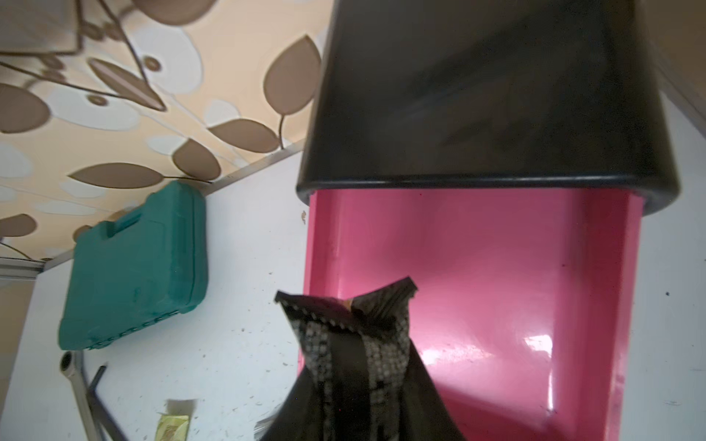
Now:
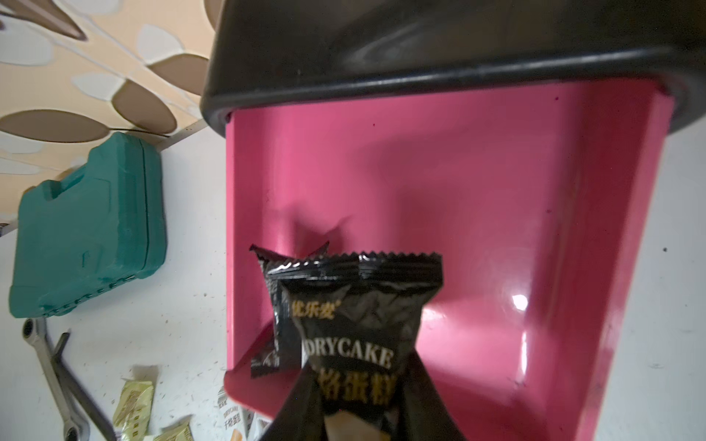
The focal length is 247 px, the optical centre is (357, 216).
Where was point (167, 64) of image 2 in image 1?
[224, 127]
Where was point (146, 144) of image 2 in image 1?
[195, 190]
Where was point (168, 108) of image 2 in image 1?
[217, 160]
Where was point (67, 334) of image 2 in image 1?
[104, 367]
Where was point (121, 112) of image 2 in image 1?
[177, 164]
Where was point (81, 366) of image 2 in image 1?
[115, 400]
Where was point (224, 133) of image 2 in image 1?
[308, 203]
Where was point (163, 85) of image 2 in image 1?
[217, 142]
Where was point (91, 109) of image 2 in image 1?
[154, 162]
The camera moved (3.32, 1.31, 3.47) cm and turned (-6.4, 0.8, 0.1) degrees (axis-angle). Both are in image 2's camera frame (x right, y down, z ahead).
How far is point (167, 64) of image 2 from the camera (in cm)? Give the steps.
Same point in image 1: (224, 127)
Lens distortion: small, but non-square pixels can throw off triangulation
Estimated depth ≈ 28.2 cm
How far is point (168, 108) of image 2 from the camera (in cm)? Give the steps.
Same point in image 1: (217, 160)
Lens distortion: small, but non-square pixels can throw off triangulation
Estimated depth ≈ 33.2 cm
